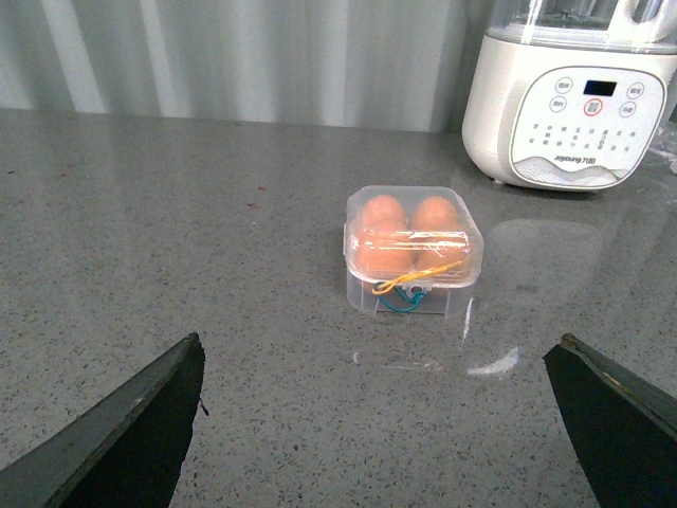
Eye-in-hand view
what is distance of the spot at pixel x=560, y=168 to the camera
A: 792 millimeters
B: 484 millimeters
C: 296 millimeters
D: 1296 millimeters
B
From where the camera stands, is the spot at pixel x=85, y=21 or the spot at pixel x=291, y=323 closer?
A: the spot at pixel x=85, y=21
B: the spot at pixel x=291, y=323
B
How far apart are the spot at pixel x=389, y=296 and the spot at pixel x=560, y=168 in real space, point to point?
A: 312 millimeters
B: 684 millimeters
A
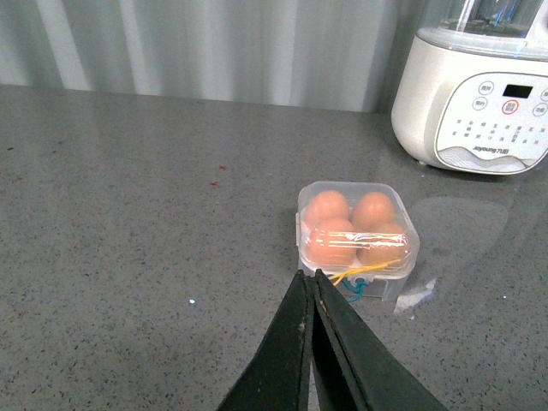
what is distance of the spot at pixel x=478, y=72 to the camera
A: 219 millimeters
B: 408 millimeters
B
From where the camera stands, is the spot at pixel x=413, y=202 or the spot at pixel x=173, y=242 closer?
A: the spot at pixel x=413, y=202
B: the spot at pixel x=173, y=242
B
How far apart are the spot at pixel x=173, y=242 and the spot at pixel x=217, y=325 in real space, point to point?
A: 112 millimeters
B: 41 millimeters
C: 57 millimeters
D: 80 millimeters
A
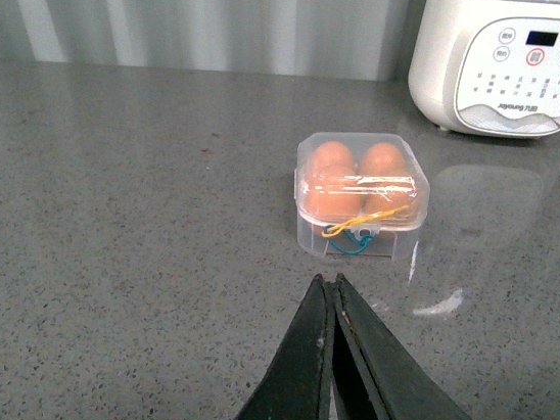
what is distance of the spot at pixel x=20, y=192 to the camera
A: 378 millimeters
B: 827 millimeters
A
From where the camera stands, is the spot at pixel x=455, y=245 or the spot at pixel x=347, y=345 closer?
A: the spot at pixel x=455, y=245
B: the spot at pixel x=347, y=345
B
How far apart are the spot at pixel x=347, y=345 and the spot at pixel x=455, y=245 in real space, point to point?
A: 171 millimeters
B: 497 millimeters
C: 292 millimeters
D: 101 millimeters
C
